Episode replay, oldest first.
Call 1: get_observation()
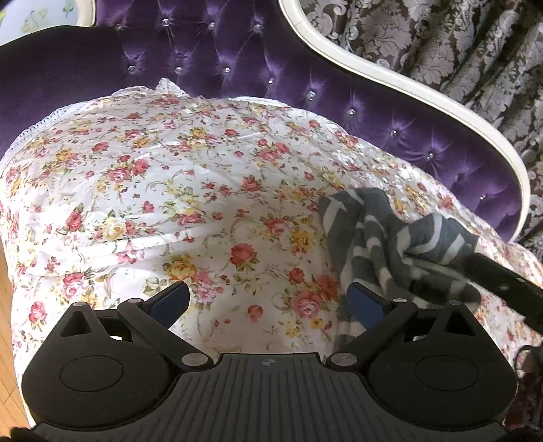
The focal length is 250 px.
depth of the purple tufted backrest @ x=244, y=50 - 17 in
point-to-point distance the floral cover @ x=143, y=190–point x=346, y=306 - 9 in
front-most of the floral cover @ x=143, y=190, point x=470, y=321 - Point x=470, y=321
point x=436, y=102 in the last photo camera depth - 16 in
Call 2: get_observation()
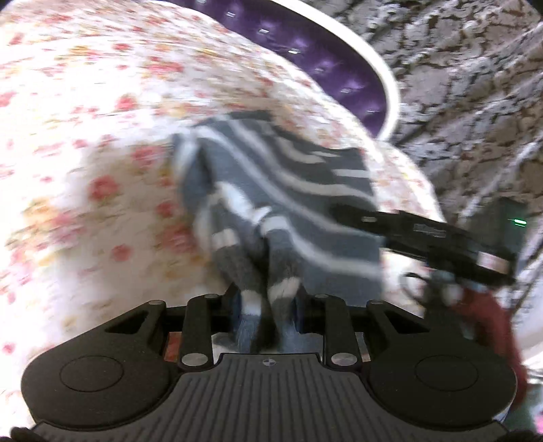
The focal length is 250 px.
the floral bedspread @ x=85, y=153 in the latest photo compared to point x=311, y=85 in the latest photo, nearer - The floral bedspread @ x=85, y=153 in the latest photo
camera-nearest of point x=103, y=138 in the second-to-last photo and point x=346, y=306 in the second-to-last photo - Point x=346, y=306 in the second-to-last photo
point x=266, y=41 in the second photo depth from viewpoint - 20 in
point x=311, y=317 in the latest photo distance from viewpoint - 4 in
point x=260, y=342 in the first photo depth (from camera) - 7 in
